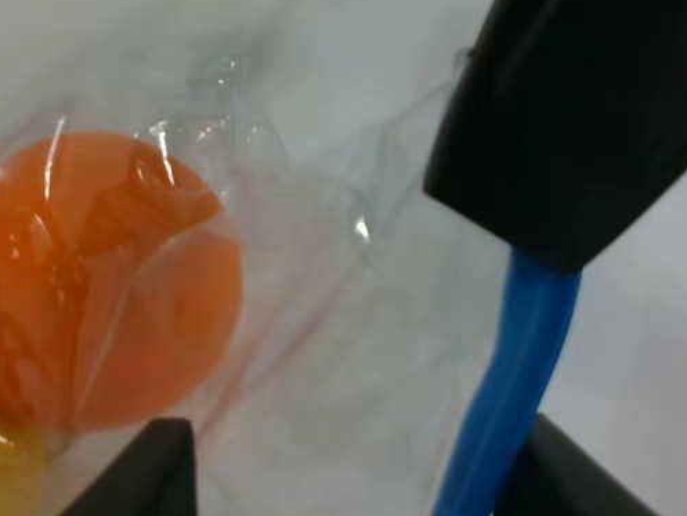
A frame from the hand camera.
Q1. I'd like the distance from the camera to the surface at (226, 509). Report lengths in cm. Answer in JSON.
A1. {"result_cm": 20.8}

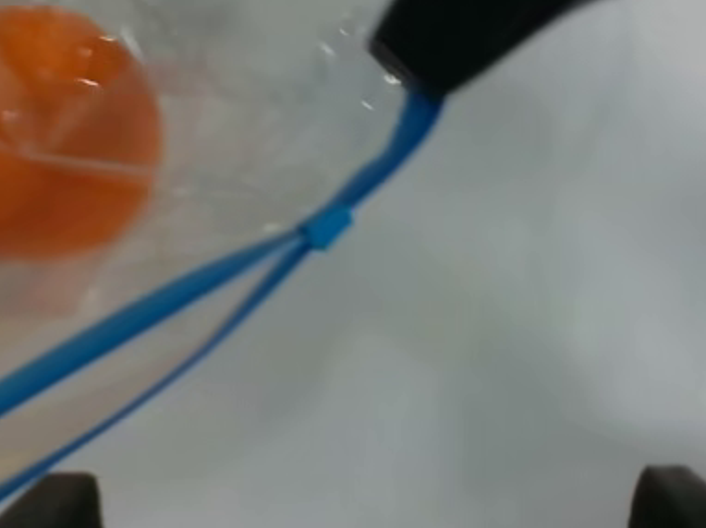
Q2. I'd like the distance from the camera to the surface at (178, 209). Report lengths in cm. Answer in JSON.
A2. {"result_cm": 35.5}

